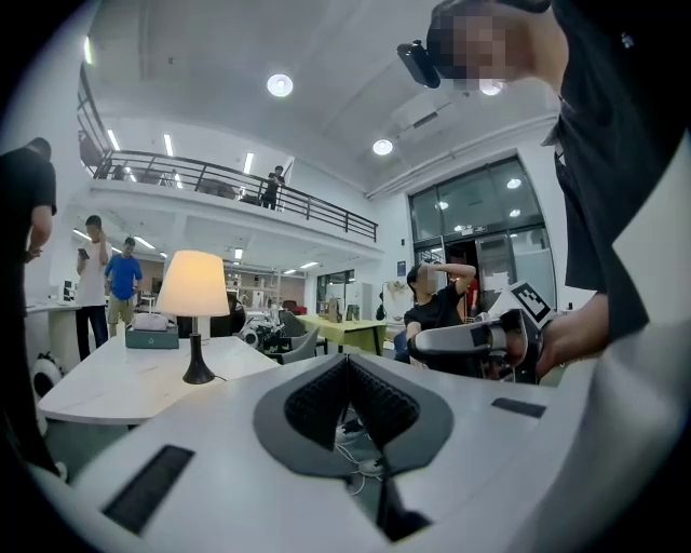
Question: Estimate the camera's range to the lamp seen at [193, 286]. Report lengths in meters. Reply in plain English.
Answer: Depth: 0.31 metres.

Question: The spot at pixel [441, 346] is it farther from camera than the spot at pixel [303, 149]? (yes/no)
Answer: no

Question: Estimate how far from the lens the spot at pixel [297, 233] is. Report lengths in meters. Reply in plain English.
Answer: 3.50 metres.

Question: From the camera's point of view, is the spot at pixel [468, 154] or the spot at pixel [254, 371] farther away? Reply in plain English.
Answer: The spot at pixel [468, 154], by depth.

Question: Next, the distance between the spot at pixel [290, 148] and the spot at pixel [468, 154]. Report lengths in meters. Reply in plain English.
Answer: 4.70 metres

